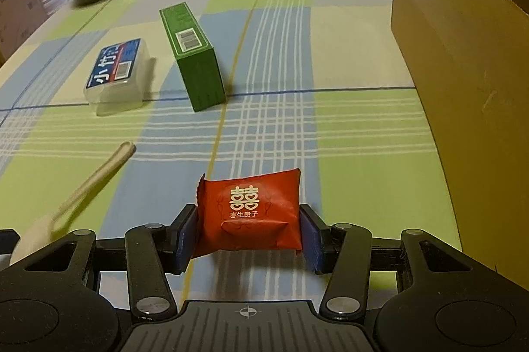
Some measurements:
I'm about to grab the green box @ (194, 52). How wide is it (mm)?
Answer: I'd say 30mm.
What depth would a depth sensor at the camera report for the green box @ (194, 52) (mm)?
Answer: Around 241mm.
